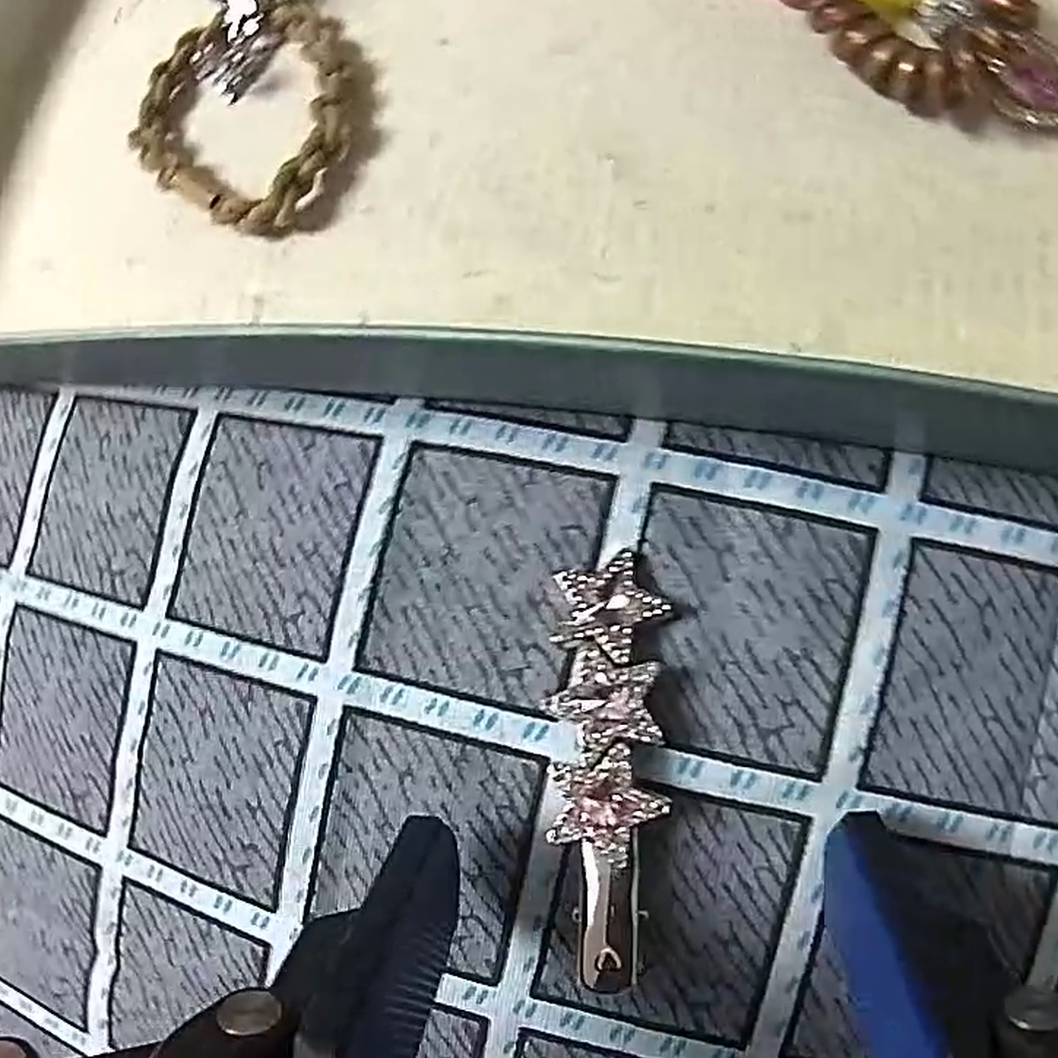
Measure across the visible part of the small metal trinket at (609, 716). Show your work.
True size ≈ 6.4 cm
Edge pixels: (599, 991), (615, 554)
Size in the image = √((615 - 599)² + (991 - 554)²) = 437 px
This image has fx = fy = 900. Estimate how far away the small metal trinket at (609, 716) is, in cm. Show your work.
Depth = focal length × true size / size in the image = 900 × 6.4 / 437 = 13.2 cm
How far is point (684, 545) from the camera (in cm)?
13.1
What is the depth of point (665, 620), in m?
0.13
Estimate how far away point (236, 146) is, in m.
0.14
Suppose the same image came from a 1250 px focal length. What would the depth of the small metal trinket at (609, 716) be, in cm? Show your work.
Depth = focal length × true size / size in the image = 1250 × 6.4 / 437 = 18.3 cm
